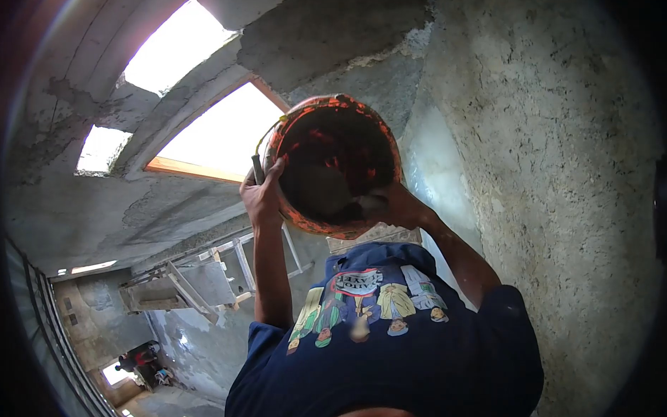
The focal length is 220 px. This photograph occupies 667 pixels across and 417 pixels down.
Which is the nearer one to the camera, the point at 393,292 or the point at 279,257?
the point at 393,292

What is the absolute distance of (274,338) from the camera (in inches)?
12.35

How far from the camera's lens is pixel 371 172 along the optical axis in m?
0.54

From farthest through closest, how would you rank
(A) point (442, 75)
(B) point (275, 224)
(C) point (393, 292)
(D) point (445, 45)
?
(A) point (442, 75) > (D) point (445, 45) > (B) point (275, 224) > (C) point (393, 292)

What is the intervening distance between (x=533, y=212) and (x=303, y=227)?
24.67 inches

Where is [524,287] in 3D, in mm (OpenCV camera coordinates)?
(661, 274, 498)

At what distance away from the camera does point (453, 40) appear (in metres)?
0.47

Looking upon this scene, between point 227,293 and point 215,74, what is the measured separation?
1285 millimetres

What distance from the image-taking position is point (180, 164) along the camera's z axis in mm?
986

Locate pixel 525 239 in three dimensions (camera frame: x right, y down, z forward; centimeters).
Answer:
(61.2, 10.0, 49.0)

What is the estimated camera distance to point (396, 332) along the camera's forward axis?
0.706 feet

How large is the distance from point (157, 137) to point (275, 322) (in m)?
0.83

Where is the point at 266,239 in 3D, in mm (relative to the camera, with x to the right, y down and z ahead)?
(-111, 51, 345)

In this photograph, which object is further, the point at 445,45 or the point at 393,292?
the point at 445,45

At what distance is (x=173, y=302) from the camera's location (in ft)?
4.21

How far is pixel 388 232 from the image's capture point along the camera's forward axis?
80.6 centimetres

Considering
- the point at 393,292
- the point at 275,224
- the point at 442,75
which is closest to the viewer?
the point at 393,292

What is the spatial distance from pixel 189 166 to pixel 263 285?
108.2 centimetres

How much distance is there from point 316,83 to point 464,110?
0.60 m

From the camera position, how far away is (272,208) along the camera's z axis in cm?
34.4

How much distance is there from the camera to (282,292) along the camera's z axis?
0.38 m

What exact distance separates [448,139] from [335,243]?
741 mm
